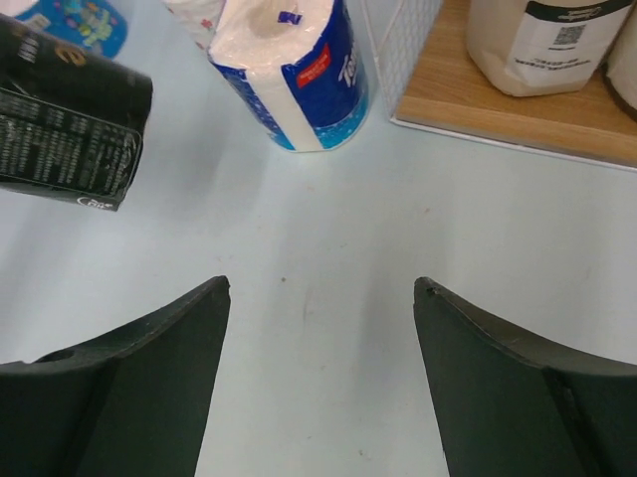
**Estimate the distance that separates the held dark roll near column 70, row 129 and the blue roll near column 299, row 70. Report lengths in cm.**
about 15 cm

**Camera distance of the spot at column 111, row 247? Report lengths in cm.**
about 41 cm

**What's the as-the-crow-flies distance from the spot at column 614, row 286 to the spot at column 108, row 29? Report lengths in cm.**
about 60 cm

